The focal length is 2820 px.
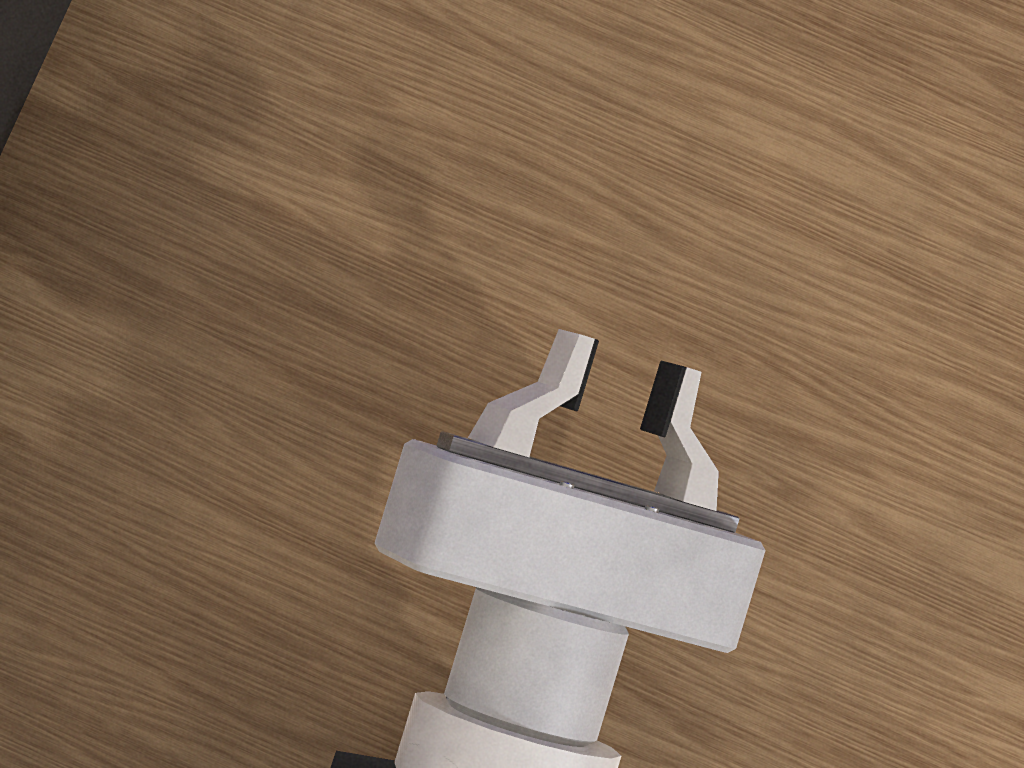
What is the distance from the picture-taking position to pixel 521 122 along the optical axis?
1.094 metres

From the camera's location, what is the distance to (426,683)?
1079 millimetres

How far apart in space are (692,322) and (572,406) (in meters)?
0.124

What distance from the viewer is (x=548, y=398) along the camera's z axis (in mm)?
973

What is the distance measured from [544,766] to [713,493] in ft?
0.383

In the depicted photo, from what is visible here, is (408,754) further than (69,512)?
No

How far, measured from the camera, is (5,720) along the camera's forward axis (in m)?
1.078

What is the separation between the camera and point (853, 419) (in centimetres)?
108.6

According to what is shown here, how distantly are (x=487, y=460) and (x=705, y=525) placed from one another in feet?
0.282

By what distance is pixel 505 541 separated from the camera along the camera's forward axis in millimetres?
957

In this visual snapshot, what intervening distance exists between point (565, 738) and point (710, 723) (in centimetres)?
12.1

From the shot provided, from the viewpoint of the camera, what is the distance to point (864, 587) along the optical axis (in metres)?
1.082

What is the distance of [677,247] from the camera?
1091 mm

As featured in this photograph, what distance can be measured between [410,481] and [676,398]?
0.099m

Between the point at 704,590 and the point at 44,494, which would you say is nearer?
the point at 704,590

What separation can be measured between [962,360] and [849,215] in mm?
71

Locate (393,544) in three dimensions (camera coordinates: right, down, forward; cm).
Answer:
(-4.1, 5.5, 96.9)

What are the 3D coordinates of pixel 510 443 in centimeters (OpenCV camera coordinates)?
(-0.1, 2.0, 96.7)

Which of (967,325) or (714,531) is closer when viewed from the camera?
(714,531)

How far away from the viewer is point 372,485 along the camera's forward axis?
1.084 meters

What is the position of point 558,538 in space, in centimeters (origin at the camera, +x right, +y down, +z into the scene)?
(1.6, 5.3, 96.5)
